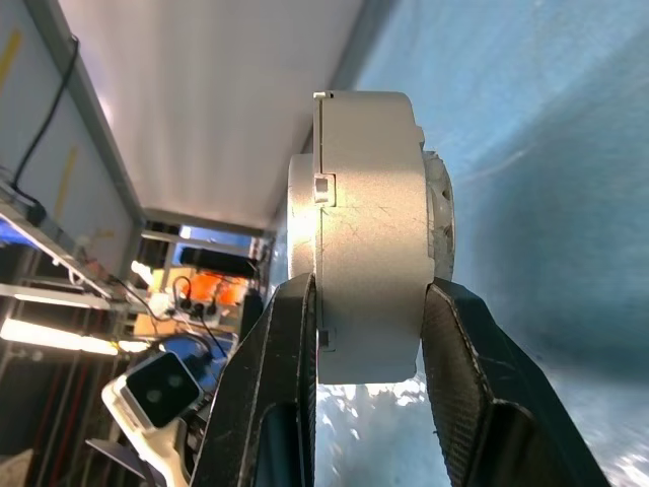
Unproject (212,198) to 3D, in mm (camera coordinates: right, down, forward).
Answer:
(-266, -117, 1001)

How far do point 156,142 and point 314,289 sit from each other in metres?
0.852

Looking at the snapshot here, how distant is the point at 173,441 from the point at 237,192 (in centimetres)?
77.5

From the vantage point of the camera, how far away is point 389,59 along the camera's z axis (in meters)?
0.397

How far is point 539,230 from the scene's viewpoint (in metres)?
0.161

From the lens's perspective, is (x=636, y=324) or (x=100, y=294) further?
(x=100, y=294)

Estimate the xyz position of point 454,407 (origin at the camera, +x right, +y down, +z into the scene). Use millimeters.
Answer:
(25, 30, 72)

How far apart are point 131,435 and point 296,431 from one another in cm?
22.8

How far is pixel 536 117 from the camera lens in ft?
0.582

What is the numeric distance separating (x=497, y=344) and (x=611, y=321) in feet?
0.268

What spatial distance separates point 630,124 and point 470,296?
0.104 m

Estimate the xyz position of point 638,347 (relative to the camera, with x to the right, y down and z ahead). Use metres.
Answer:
(0.093, 0.030, 0.114)

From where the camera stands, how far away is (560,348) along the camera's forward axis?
0.458ft

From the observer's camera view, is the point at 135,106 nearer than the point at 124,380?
No

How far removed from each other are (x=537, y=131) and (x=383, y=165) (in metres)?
0.117

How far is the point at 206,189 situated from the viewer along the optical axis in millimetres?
966

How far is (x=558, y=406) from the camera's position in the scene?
0.198 ft

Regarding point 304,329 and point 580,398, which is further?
point 580,398

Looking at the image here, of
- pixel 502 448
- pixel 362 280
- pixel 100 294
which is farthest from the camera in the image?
pixel 100 294

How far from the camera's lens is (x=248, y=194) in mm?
980

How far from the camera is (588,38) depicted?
157 millimetres

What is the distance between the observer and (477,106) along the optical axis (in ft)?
0.745

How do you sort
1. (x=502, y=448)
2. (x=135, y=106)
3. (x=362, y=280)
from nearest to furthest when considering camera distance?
(x=502, y=448) → (x=362, y=280) → (x=135, y=106)
